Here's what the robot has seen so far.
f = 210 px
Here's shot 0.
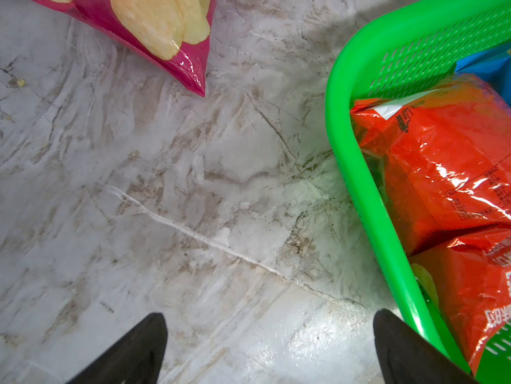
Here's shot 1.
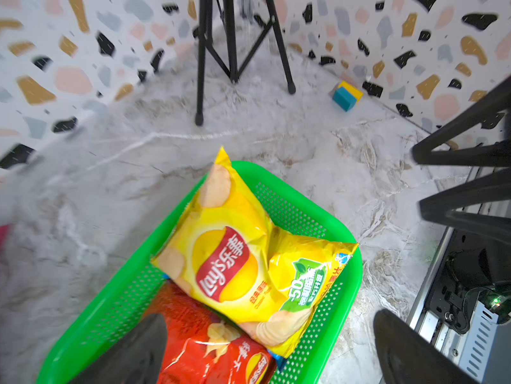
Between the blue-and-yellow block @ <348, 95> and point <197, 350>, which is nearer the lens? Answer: point <197, 350>
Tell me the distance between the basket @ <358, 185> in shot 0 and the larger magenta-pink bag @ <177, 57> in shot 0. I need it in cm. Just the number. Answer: 18.6
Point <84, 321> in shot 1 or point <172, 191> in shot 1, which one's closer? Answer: point <84, 321> in shot 1
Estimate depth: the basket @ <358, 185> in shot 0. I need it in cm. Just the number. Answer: 13.2
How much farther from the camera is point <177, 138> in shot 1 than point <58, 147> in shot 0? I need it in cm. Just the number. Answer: 22.4
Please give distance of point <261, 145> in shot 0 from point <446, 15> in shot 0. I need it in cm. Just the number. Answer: 17.2
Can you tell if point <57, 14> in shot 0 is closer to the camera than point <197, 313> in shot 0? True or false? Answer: False
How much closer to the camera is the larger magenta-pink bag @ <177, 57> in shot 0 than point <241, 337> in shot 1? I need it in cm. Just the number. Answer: 6.4
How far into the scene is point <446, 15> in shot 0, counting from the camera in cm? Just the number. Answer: 14.7
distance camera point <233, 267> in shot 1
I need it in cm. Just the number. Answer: 22.8
